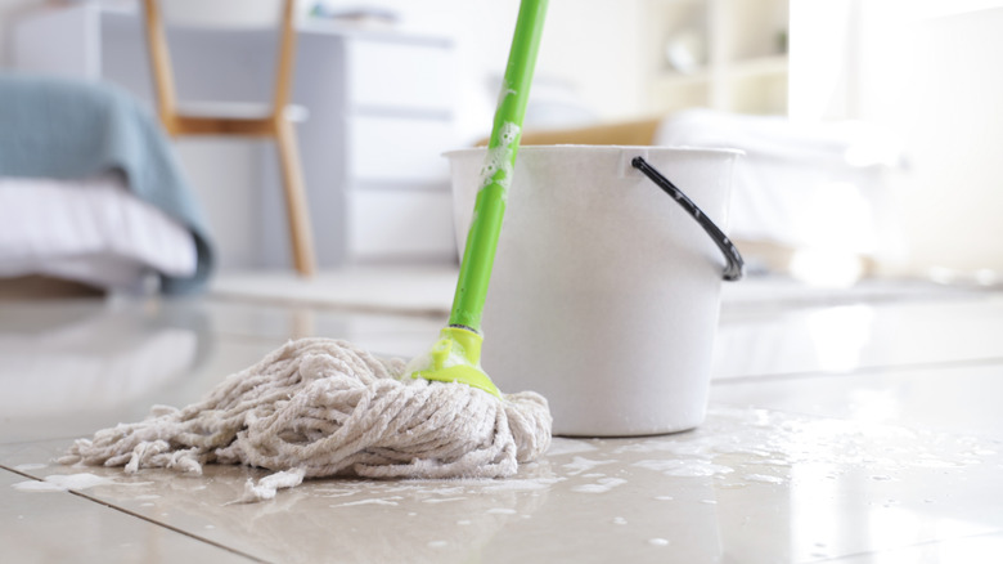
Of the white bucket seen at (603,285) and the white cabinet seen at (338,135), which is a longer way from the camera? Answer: the white cabinet
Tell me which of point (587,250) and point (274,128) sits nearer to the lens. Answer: point (587,250)
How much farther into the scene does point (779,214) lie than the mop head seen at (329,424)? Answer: 2.36 meters
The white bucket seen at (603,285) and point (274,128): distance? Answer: 2.35 meters
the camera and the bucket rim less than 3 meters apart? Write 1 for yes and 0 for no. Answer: 1
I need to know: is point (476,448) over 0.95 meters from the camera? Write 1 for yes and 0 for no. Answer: 1
